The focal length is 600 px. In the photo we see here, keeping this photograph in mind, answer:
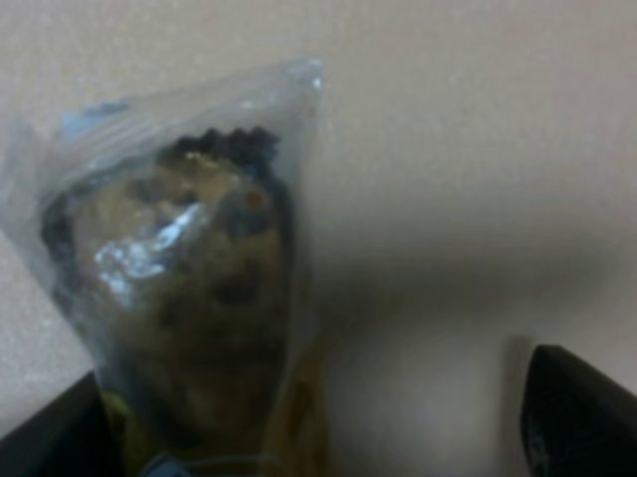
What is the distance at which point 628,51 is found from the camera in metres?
0.121

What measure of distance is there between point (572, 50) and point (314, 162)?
0.181 ft

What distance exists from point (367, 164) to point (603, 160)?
1.98 inches

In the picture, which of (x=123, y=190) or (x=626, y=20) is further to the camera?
(x=626, y=20)

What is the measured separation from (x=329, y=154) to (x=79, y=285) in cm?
5.2

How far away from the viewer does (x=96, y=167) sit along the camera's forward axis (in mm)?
89

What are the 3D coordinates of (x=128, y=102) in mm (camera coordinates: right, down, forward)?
(-31, -22, 101)

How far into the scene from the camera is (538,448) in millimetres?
112

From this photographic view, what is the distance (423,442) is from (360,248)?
0.050 meters

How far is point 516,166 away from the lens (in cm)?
12.4

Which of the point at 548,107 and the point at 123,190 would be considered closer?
the point at 123,190

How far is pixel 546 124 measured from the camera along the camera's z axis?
0.401 feet

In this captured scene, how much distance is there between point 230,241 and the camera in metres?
0.087

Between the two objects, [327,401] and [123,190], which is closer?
[123,190]

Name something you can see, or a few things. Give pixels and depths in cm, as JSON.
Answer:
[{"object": "packet", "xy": [189, 298], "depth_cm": 8.7}]

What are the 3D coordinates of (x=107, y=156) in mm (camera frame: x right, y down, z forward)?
(-31, -12, 90)

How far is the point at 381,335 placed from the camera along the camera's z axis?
0.424 ft

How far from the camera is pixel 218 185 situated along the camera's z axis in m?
0.087
